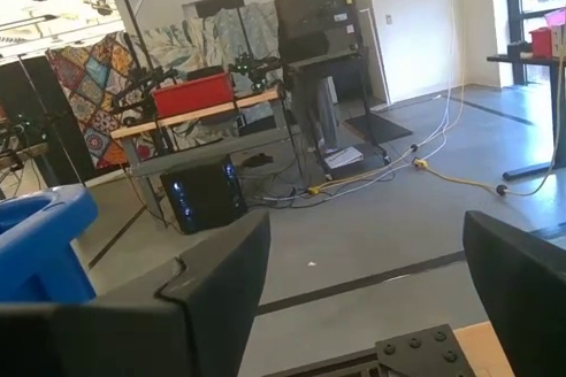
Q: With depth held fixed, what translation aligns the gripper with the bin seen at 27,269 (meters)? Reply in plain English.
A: Roughly 0.142 meters left and 0.040 meters down.
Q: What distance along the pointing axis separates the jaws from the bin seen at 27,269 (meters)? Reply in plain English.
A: 0.035 meters ahead.
